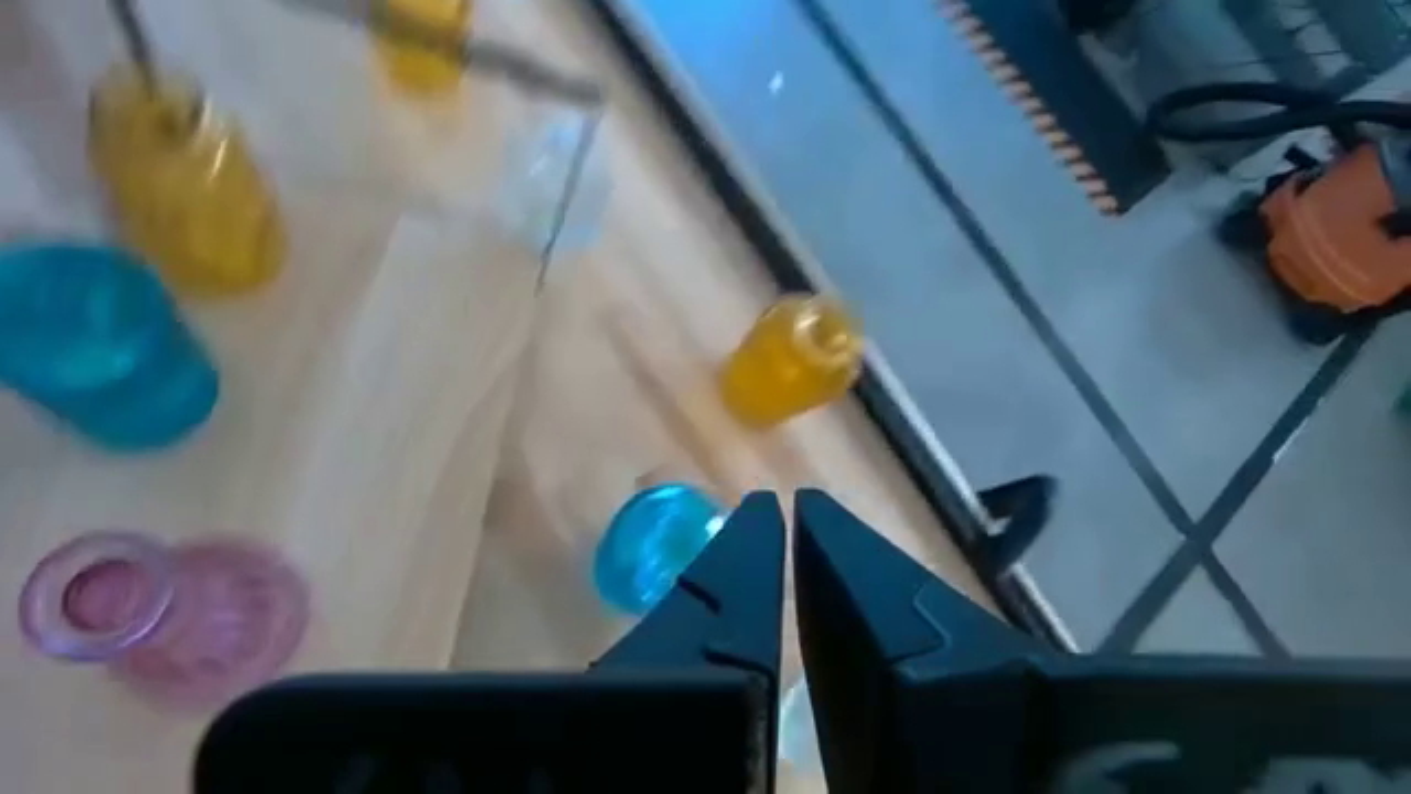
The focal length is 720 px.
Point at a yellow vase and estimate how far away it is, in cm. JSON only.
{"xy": [168, 153], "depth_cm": 28.3}
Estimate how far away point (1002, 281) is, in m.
1.93
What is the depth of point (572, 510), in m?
0.44
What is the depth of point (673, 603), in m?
0.07
